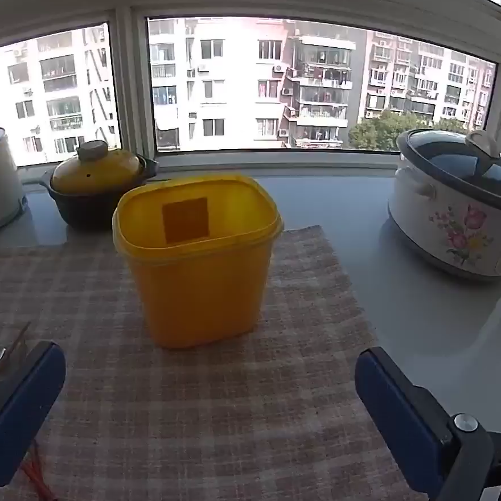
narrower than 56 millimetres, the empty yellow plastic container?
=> No.
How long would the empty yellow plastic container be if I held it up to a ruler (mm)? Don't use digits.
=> One hundred seventy-two millimetres.
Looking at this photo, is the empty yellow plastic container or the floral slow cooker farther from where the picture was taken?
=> The floral slow cooker.
